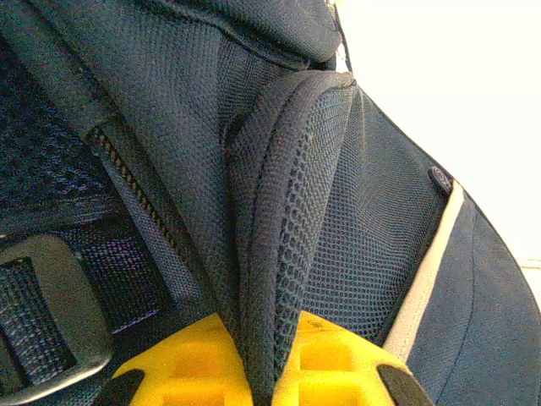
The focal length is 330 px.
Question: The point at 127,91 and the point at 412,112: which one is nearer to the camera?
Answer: the point at 127,91

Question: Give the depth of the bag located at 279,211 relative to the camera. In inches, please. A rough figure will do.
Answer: 3 inches

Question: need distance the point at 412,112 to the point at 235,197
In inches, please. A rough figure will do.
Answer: 19 inches

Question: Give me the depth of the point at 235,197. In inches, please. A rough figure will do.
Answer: 3 inches

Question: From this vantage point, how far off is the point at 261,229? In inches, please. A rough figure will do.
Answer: 3 inches

